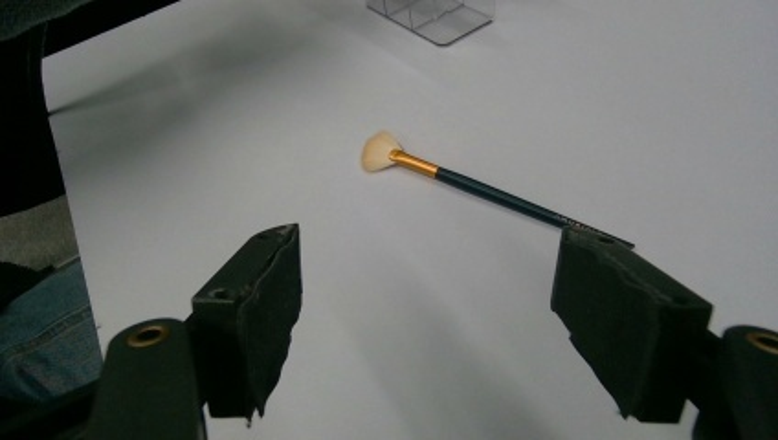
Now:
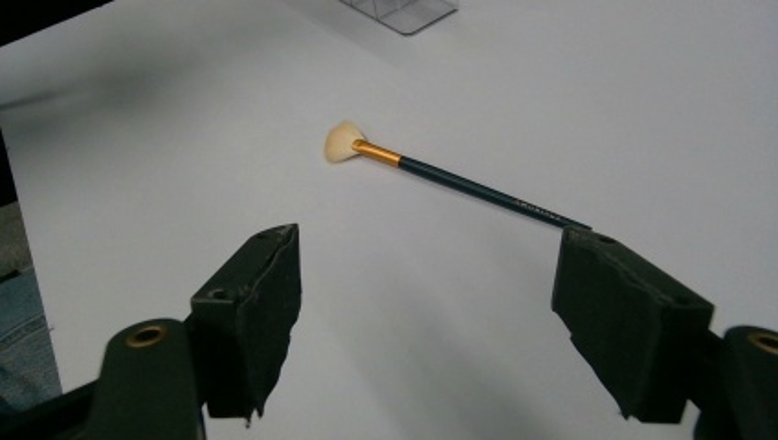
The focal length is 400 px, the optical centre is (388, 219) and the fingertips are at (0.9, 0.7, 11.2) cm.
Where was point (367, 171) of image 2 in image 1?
[403, 181]
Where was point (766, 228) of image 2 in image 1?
out of view
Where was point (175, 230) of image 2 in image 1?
[214, 233]
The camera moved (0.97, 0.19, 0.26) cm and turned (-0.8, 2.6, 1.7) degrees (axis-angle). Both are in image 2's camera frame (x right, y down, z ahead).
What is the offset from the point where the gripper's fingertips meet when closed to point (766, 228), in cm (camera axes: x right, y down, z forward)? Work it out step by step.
In image 1: out of view, so can't triangulate
Estimated depth ≈ 18.0 cm
Right of the camera = (x − centre x) × depth / focal length = (766 − 388) × 18.0 / 400 = 17.0 cm
Down from the camera = (y − centre y) × depth / focal length = (228 − 219) × 18.0 / 400 = 0.4 cm
Offset = (right, down, depth) − fingertips = (17.0, 0.4, 18.0) − (0.9, 0.7, 11.2) = (16.1, -0.3, 6.8) cm
Between the fingers? no
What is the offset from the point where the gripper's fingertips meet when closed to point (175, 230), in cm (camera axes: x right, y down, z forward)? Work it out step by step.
In image 1: (214, 233)
Lens distortion: small, but the shift is too small to rely on once the turn is undone
Estimated depth ≈ 23.9 cm
Right of the camera = (x − centre x) × depth / focal length = (175 − 388) × 23.9 / 400 = -12.7 cm
Down from the camera = (y − centre y) × depth / focal length = (230 − 219) × 23.9 / 400 = 0.7 cm
Offset = (right, down, depth) − fingertips = (-12.7, 0.7, 23.9) − (0.9, 0.7, 11.2) = (-13.6, 0.0, 12.7) cm
Between the fingers? no
